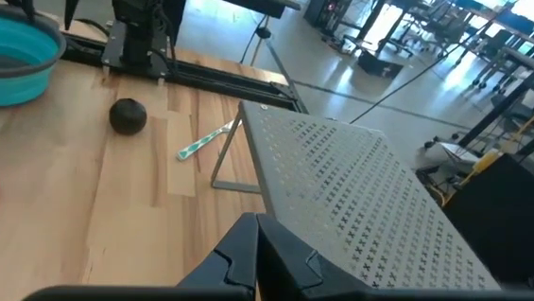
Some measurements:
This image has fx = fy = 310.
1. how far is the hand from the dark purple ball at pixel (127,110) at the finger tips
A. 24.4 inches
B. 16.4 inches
B.
